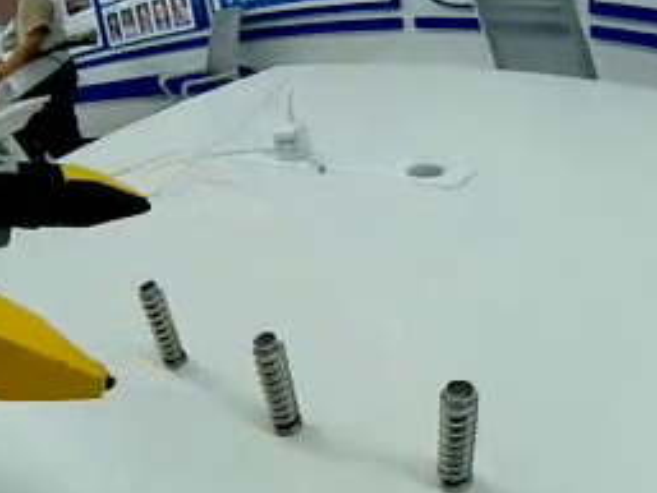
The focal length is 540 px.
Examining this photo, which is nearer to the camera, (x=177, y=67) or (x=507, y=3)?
(x=507, y=3)

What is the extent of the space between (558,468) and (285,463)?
0.433 feet

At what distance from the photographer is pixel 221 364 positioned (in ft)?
1.053

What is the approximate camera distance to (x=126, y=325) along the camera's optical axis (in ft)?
1.231

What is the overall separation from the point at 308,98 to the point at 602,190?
59.6 cm

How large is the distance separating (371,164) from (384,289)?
0.828 ft

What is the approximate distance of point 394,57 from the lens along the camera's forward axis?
2.394 meters

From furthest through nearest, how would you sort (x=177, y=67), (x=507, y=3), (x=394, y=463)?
(x=177, y=67) > (x=507, y=3) > (x=394, y=463)

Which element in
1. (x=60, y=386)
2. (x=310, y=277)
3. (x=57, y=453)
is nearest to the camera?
(x=60, y=386)

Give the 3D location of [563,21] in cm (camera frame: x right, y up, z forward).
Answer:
(70.9, 70.8, 143.7)

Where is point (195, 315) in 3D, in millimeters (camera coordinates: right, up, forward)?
(-95, -48, 373)

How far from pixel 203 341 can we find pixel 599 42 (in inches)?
80.44

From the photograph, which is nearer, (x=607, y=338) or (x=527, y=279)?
(x=607, y=338)

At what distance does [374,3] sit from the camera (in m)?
2.306

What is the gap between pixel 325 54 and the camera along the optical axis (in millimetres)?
2602

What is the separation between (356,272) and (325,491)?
195 millimetres

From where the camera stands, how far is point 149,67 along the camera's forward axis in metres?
3.412

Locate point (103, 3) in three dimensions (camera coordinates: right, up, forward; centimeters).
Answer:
(-157.9, 178.7, 334.5)

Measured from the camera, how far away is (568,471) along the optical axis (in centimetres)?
21.5

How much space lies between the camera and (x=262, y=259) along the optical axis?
1.420ft

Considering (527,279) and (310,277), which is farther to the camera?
(310,277)

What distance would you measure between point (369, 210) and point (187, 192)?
22.9cm

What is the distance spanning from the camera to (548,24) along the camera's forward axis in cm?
140.8
